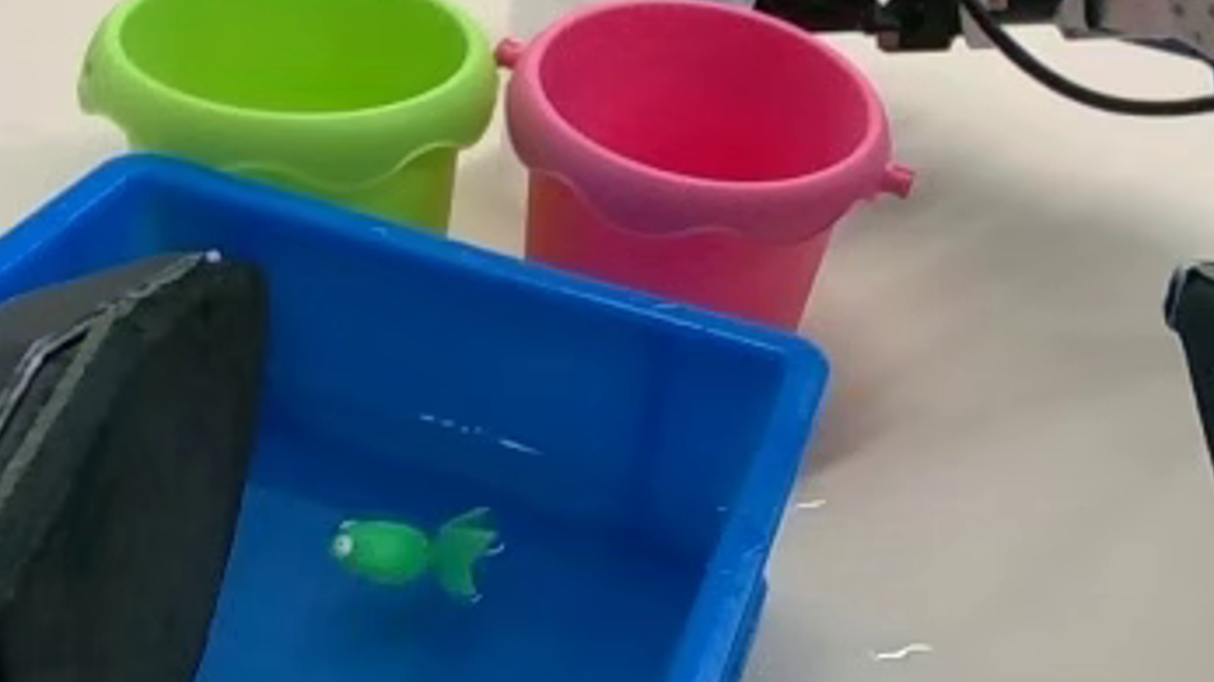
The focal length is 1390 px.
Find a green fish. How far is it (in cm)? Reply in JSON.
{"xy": [379, 550], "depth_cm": 32.3}
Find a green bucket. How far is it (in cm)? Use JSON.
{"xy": [341, 85], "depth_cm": 44.8}
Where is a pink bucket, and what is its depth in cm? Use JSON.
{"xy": [697, 141], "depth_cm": 45.2}
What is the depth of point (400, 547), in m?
0.326
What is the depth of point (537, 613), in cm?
32.8
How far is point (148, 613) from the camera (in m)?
0.073
